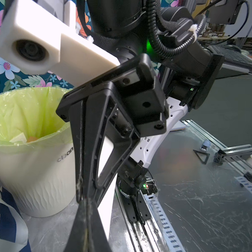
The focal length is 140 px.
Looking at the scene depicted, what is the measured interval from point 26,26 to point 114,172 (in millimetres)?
120

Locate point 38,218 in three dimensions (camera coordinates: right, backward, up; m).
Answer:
(-0.272, -0.386, -0.274)

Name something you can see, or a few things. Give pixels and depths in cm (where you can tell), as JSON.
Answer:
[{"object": "sheet", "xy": [106, 207]}, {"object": "green-lined bin", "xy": [17, 122], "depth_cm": 37.2}]

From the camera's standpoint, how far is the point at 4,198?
0.270 meters

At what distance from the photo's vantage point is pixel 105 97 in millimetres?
114

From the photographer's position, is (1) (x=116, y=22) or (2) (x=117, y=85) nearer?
(2) (x=117, y=85)

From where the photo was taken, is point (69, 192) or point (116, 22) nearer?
point (116, 22)

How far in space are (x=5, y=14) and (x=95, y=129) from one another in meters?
0.091

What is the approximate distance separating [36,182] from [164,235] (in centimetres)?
38.9

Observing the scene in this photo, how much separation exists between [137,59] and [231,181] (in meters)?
0.729

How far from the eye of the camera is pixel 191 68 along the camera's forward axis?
33.7cm

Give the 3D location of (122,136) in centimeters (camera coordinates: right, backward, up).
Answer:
(-0.5, -13.9, -1.0)

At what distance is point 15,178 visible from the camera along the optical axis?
25.8 cm

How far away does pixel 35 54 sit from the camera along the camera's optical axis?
8.3 centimetres

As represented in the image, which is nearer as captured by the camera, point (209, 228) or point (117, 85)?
point (117, 85)

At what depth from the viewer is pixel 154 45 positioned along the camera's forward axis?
0.183 metres

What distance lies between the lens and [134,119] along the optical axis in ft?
0.489

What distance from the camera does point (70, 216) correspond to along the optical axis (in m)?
0.416
